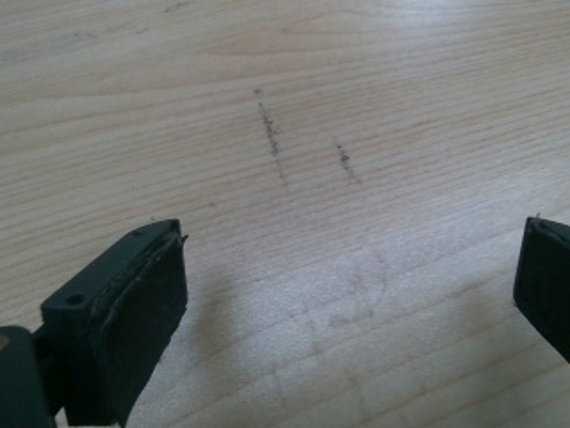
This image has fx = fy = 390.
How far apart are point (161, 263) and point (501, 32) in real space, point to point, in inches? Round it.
It comes to 6 in.
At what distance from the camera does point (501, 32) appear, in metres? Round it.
Roughly 0.14 m from the viewpoint.
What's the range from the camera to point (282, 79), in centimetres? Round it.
Its depth is about 14 cm.
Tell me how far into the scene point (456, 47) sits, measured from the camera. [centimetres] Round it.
Point (456, 47) sits about 14 cm away.
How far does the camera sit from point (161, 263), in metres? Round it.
Close to 0.08 m.
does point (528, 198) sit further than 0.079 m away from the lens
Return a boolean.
true
